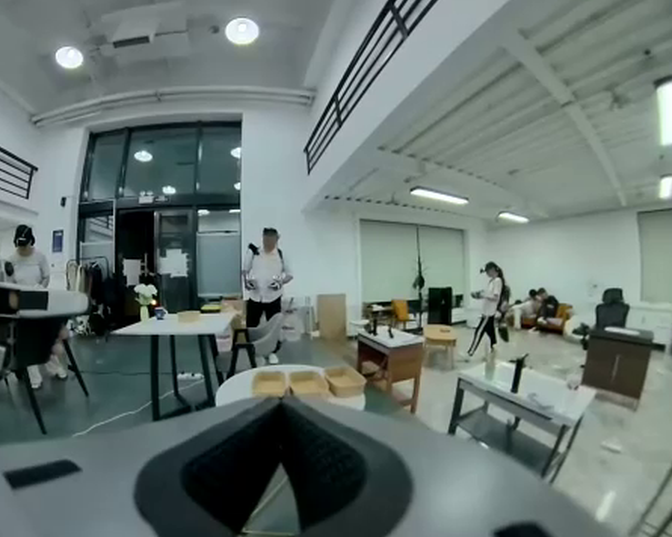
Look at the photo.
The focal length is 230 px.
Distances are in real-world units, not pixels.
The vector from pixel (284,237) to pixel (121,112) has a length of 169.6 in.
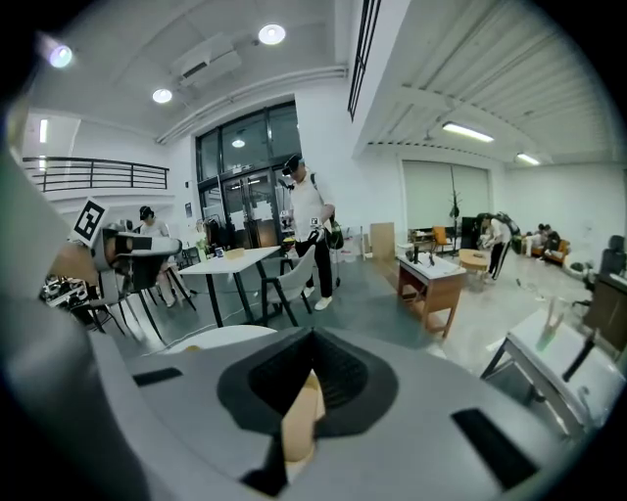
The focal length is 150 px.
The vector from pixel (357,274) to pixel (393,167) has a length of 107.0 in.
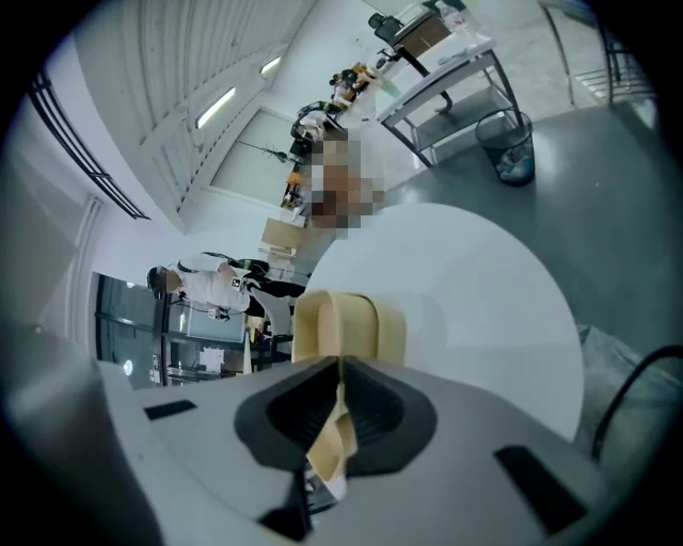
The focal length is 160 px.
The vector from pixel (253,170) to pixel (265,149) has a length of 28.9 in.
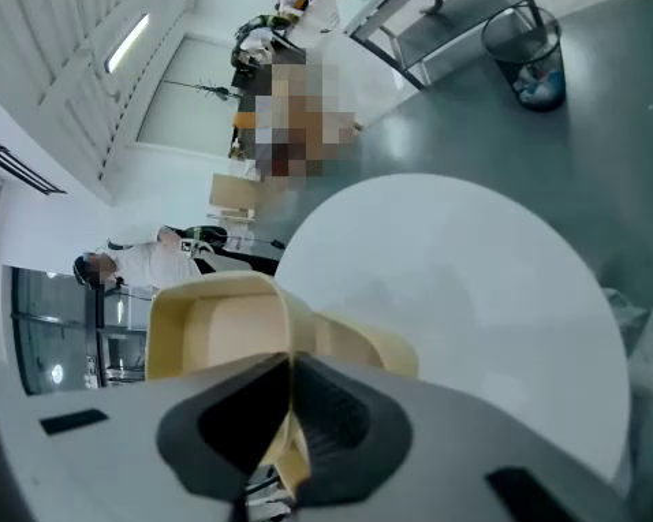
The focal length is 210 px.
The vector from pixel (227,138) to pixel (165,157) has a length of 48.0 in.
